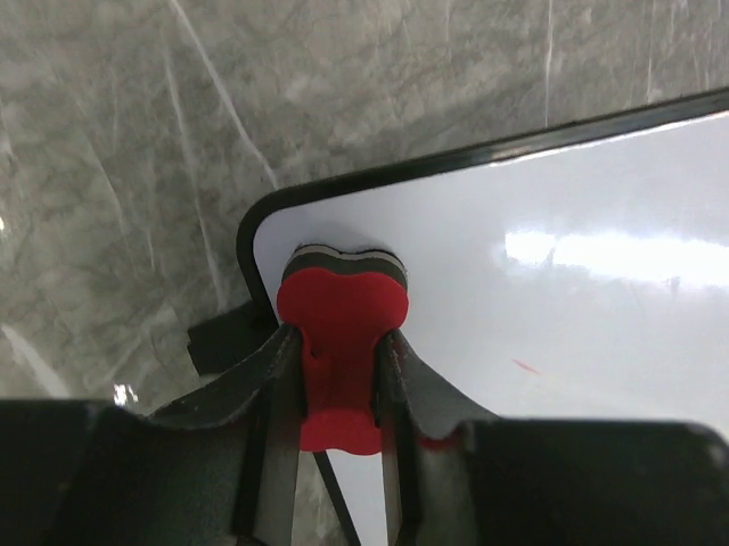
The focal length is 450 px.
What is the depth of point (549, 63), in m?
0.24
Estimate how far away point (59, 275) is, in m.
0.14
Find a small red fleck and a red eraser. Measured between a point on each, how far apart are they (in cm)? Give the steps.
Small red fleck: at (524, 366), depth ≈ 14.5 cm
Red eraser: at (343, 300), depth ≈ 12.2 cm
Difference in the image plane ≈ 6.2 cm
Depth difference = 14.5 - 12.2 = 2.3 cm
Distance = √(difference in the image plane² + depth difference²) = √(6.2² + 2.3²) = 6.6 cm
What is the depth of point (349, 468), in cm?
18.2
